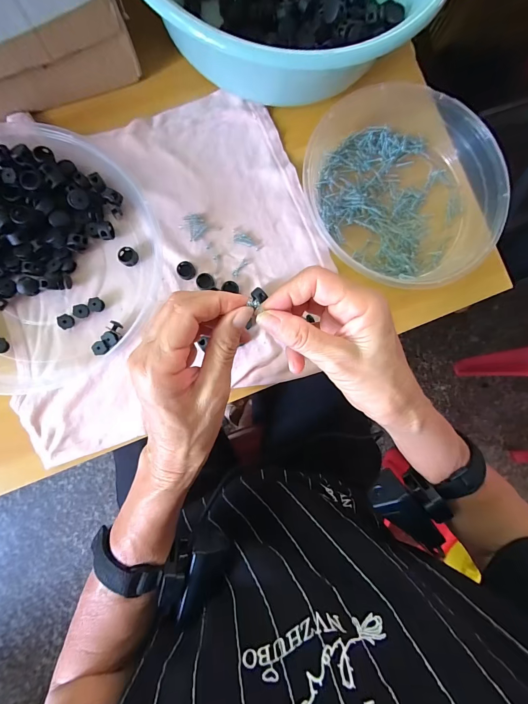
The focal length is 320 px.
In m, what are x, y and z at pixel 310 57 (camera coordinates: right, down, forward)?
(0.043, -0.272, 0.295)

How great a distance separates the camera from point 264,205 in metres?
0.33

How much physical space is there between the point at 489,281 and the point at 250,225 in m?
0.27

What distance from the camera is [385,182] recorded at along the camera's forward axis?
345 mm

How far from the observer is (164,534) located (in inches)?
9.40

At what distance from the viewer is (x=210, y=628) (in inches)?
8.71

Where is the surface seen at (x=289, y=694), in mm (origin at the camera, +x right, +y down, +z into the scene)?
(14, 180, 168)

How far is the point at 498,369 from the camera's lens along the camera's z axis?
2.629 ft

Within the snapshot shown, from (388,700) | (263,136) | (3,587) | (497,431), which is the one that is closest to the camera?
(388,700)

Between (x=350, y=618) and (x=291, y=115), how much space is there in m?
0.44

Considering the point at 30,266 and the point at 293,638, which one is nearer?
the point at 293,638

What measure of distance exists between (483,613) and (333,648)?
116 mm

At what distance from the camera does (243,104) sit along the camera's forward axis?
0.34 metres

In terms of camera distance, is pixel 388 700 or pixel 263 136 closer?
pixel 388 700

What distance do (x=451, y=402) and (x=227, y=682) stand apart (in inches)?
35.73

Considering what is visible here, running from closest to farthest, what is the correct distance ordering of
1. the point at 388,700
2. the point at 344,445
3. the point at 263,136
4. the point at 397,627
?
the point at 388,700 → the point at 397,627 → the point at 263,136 → the point at 344,445

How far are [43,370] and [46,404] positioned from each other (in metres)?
0.03

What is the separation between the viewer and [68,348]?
0.31m

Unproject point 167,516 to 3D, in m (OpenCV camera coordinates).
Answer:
(-0.070, 0.119, 0.231)

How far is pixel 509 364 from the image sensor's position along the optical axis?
779 mm

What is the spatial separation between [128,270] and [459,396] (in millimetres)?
930

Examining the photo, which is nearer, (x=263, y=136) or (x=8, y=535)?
(x=263, y=136)

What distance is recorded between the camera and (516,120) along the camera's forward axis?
2.707ft
